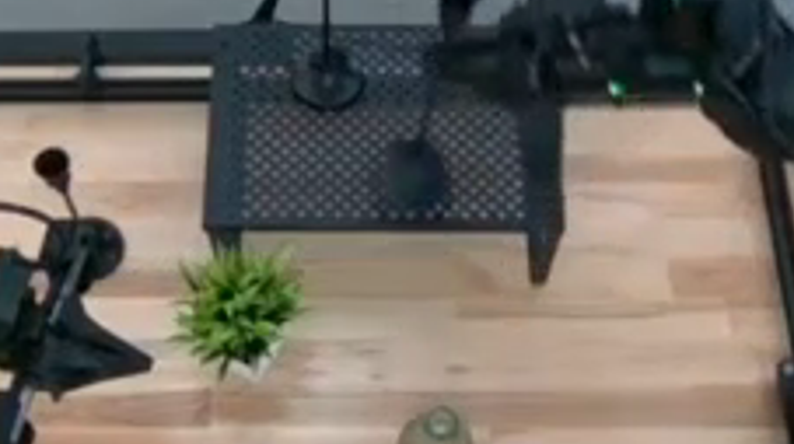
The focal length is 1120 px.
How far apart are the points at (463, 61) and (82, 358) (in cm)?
34.9
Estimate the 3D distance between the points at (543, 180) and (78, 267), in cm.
36.8
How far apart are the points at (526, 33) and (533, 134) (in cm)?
10.0
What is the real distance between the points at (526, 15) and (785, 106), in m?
0.190
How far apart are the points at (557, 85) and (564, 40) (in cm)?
6.6
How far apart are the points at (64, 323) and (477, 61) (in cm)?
35.4
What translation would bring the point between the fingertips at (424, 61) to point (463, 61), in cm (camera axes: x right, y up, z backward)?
2.6, -0.3, 1.8
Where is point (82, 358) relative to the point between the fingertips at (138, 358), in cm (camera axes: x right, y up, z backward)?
-3.9, 0.1, 0.7
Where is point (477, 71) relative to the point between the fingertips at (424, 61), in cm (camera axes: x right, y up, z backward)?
3.7, -1.0, 1.7
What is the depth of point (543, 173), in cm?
77.2
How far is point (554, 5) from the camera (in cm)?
73.6
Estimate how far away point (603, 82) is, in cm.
78.4
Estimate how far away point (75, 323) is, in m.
0.813
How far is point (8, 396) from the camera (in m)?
0.804
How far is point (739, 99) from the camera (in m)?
0.734
